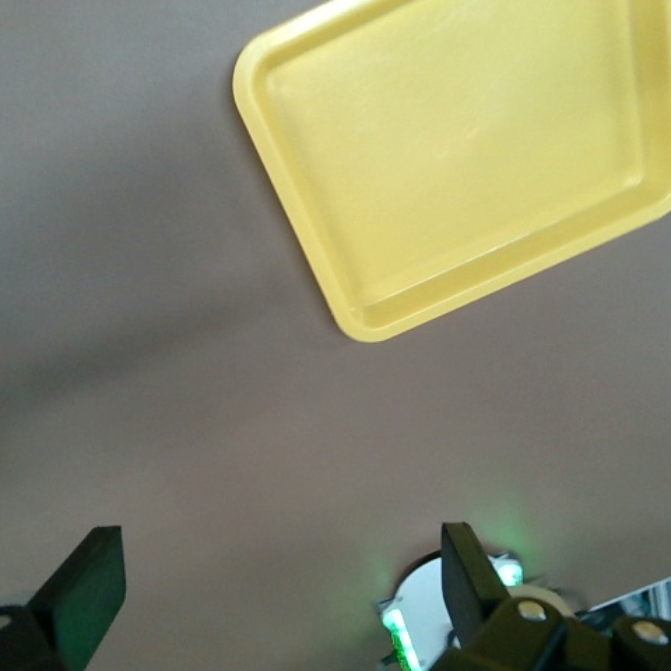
**Question:** how far left or right do the fingers have to go to be in line with the yellow tray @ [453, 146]
(in cm) Reply in plain English.
**Answer:** Something like 12.5 cm to the right.

**Question:** what is distance of the yellow tray to the camera
(in cm) Reply in plain English.
**Answer:** It's 44.7 cm away.

